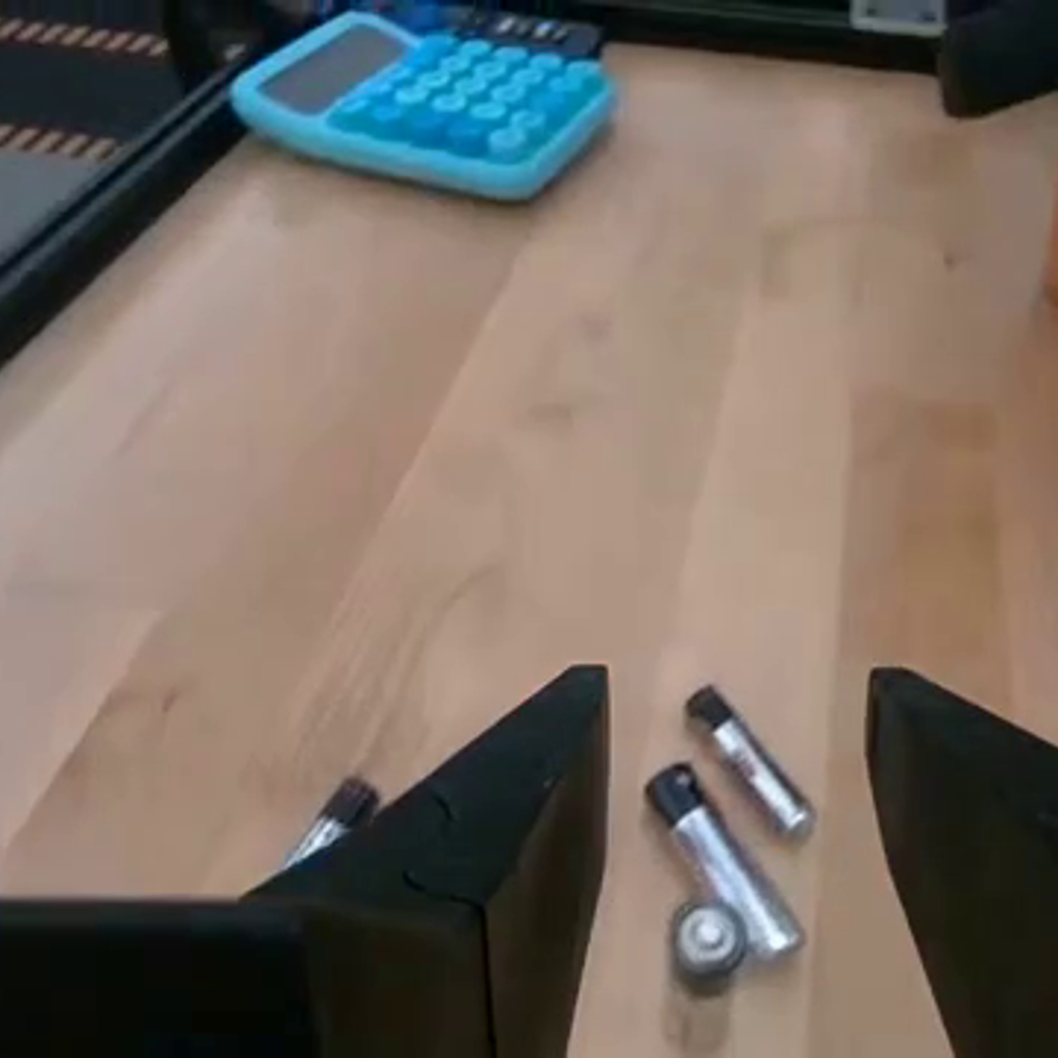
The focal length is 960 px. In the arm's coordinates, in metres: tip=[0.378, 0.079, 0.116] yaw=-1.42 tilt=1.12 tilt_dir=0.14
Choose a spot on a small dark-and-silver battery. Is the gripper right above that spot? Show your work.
Small dark-and-silver battery: at (703, 930)
Where the gripper would land: (710, 1044)
Offset right in the image ≈ -0.001 m
Offset up in the image ≈ 0.022 m
Image right, in the arm's axes = (cos(yaw), sin(yaw)) = (cos(-1.42), sin(-1.42)) = (0.150, -0.989)
Image up, in the arm's axes = (-sin(yaw), cos(yaw)) = (0.989, 0.150)
Move = offset right * image right + offset up * image up = -0.001 * (0.150, -0.989) + 0.022 * (0.989, 0.150) = (0.022, 0.004) m
Target = tip + move = (0.378, 0.079) + (0.022, 0.004) = (0.400, 0.083) m
Length of the move = sqrt(0.022^2 + 0.004^2) = 0.022 m
Lined up (within 0.02 m)? 0.022 >= 0.02, so no
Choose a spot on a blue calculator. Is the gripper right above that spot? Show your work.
Blue calculator: at (448, 113)
Where the gripper would land: (710, 1044)
Offset right in the image ≈ -0.106 m
Offset up in the image ≈ 0.363 m
Image right, in the arm's axes = (cos(yaw), sin(yaw)) = (cos(-1.42), sin(-1.42)) = (0.150, -0.989)
Image up, in the arm's axes = (-sin(yaw), cos(yaw)) = (0.989, 0.150)
Move = offset right * image right + offset up * image up = -0.106 * (0.150, -0.989) + 0.363 * (0.989, 0.150) = (0.343, 0.159) m
Target = tip + move = (0.378, 0.079) + (0.343, 0.159) = (0.721, 0.238) m
Length of the move = sqrt(0.343^2 + 0.159^2) = 0.378 m
Lined up (within 0.02 m)? 0.378 >= 0.02, so no
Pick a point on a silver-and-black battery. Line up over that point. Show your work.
Silver-and-black battery: at (715, 721)
Where the gripper would land: (710, 1044)
Offset right in the image ≈ 0.003 m
Offset up in the image ≈ 0.072 m
Image right, in the arm's axes = (cos(yaw), sin(yaw)) = (cos(-1.42), sin(-1.42)) = (0.150, -0.989)
Image up, in the arm's axes = (-sin(yaw), cos(yaw)) = (0.989, 0.150)
Move = offset right * image right + offset up * image up = 0.003 * (0.150, -0.989) + 0.072 * (0.989, 0.150) = (0.072, 0.008) m
Target = tip + move = (0.378, 0.079) + (0.072, 0.008) = (0.450, 0.087) m
Length of the move = sqrt(0.072^2 + 0.008^2) = 0.072 m
Lined up before the move (within 0.02 m)? 0.072 >= 0.02, so no
